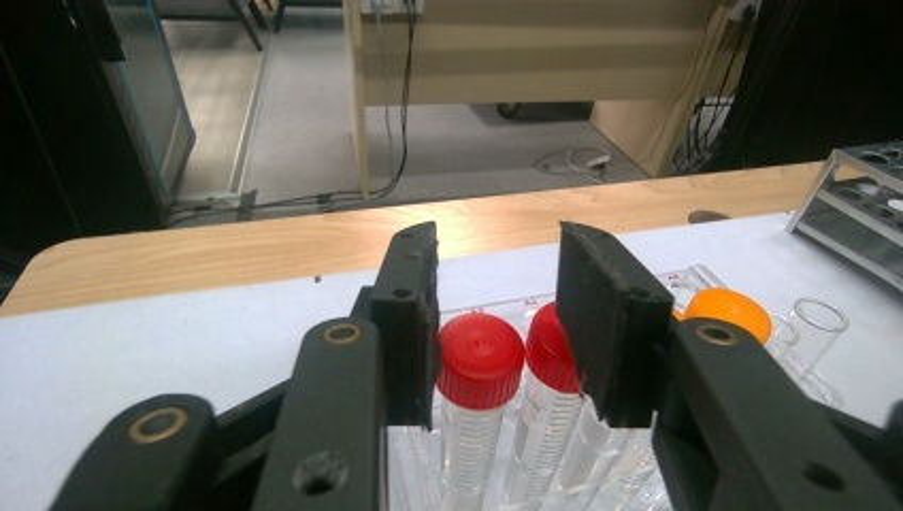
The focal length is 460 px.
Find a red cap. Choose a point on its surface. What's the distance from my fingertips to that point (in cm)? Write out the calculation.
Where the fingertips would meet: pixel (492, 263), depth ≈ 11.2 cm
Red cap: pixel (480, 341), depth ≈ 9.6 cm
Forward = object depth − fingertip depth = 9.6 − 11.2 = -1.6 cm
Right of the fingertips ≈ -0.4 cm
Down from the fingertips ≈ 1.6 cm
Straight-line distance = √(forward² + right² + down²) = √((-1.6)² + (-0.4)² + 1.6²) = 2.3 cm
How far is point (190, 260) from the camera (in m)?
0.337
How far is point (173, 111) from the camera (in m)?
1.502
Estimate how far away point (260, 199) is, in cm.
158.5
